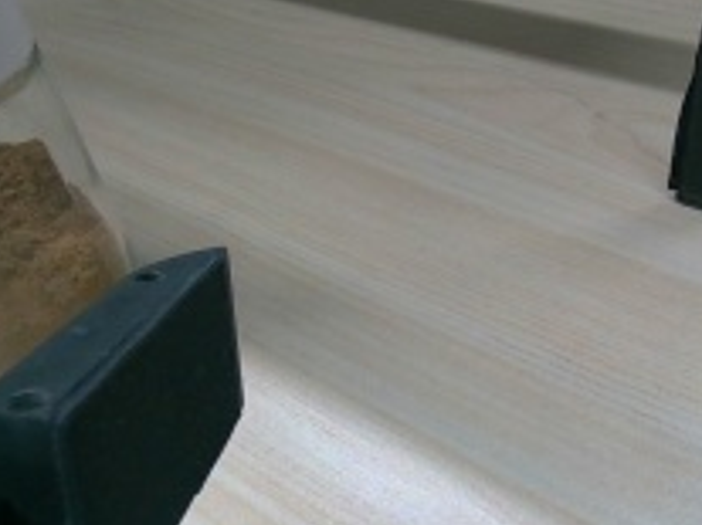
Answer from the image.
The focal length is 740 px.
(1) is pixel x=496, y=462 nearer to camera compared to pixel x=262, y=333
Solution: yes
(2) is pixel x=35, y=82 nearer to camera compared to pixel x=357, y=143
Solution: yes
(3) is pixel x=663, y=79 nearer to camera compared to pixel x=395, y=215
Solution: no
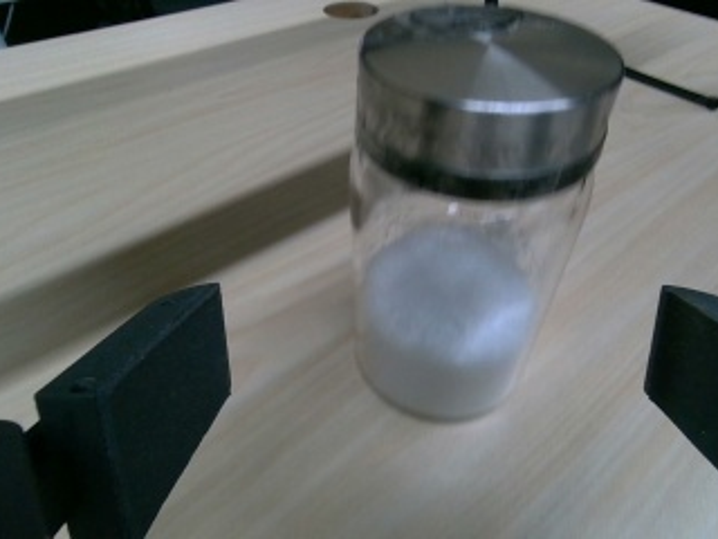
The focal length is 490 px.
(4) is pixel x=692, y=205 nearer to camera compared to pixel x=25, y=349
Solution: no
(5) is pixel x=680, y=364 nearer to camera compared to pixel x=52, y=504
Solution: no
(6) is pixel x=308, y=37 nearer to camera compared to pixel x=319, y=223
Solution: no
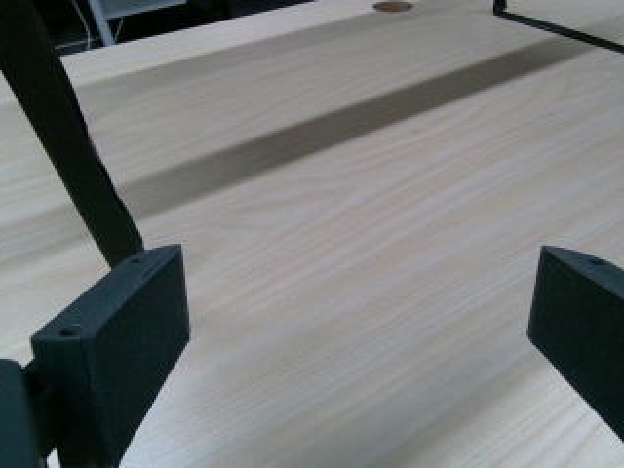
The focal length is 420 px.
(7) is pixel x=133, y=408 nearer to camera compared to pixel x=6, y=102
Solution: yes
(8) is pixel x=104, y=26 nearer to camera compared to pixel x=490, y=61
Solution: no
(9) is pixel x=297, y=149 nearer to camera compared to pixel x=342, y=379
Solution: no
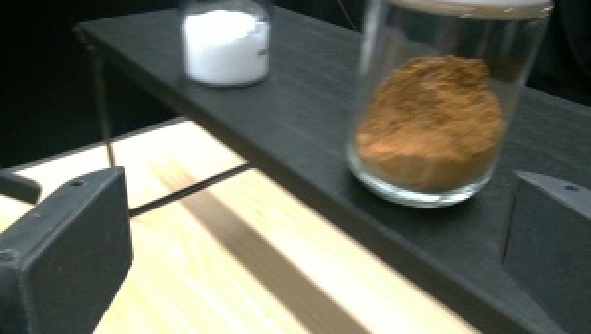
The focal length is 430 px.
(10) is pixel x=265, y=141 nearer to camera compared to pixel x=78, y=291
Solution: no
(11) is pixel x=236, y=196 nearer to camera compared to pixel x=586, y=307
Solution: no
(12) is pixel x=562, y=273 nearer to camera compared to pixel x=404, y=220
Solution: yes
